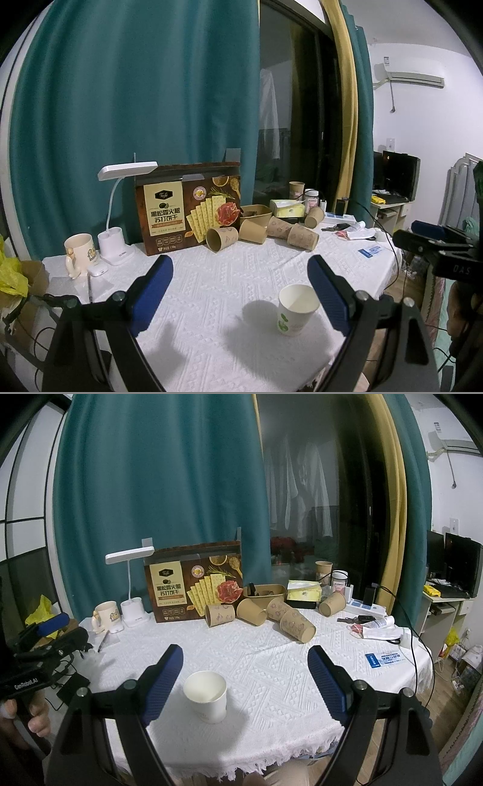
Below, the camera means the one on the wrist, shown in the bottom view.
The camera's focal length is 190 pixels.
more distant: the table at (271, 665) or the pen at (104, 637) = pen
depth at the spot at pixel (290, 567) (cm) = 118
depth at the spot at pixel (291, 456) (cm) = 108
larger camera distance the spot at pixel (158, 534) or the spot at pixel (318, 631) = spot at pixel (158, 534)
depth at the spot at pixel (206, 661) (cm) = 43
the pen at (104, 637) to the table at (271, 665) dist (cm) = 56
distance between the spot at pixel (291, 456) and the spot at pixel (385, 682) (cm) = 147
